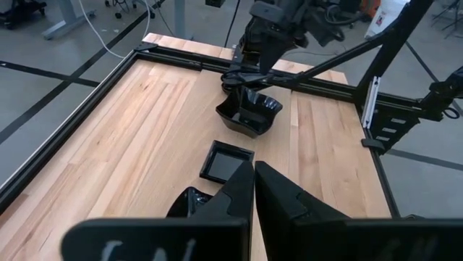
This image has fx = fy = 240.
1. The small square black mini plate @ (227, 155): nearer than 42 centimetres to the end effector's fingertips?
yes
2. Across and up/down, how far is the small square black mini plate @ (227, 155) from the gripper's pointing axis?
left by 1.9 centimetres; down by 8.9 centimetres
